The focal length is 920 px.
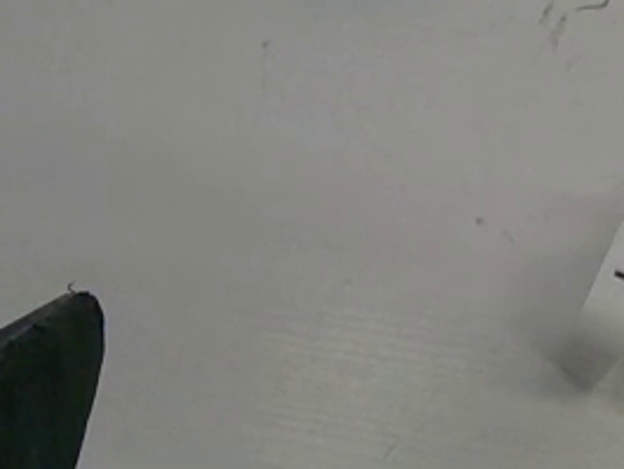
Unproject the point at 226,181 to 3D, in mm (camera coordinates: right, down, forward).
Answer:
(-34, -22, 379)

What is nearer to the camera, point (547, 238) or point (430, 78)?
point (547, 238)

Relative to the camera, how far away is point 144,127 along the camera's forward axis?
1.298 feet

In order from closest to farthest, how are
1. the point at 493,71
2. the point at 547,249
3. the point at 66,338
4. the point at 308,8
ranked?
the point at 66,338
the point at 547,249
the point at 493,71
the point at 308,8

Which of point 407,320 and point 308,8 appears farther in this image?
point 308,8

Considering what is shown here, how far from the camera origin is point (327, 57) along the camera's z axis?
1.279ft

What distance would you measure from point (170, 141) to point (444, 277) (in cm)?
13.0

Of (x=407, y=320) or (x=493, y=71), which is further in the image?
(x=493, y=71)

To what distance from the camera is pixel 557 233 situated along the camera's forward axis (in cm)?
34.2

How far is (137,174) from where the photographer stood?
0.389 m

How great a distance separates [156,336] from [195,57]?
123mm

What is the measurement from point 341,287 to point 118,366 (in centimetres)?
8.9

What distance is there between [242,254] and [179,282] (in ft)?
0.087

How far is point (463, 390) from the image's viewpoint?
0.331 metres

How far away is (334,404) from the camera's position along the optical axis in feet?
1.110

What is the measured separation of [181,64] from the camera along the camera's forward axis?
15.87 inches

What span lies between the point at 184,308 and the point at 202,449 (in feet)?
0.176

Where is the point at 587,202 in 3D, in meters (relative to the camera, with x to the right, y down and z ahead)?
(0.106, -0.012, 0.344)

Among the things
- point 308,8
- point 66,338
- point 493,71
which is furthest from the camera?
point 308,8

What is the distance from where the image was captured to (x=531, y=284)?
1.110 ft

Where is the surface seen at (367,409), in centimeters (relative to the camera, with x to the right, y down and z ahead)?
(2.1, 6.2, 33.6)

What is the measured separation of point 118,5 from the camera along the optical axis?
16.61 inches

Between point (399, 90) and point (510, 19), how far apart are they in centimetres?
5.7
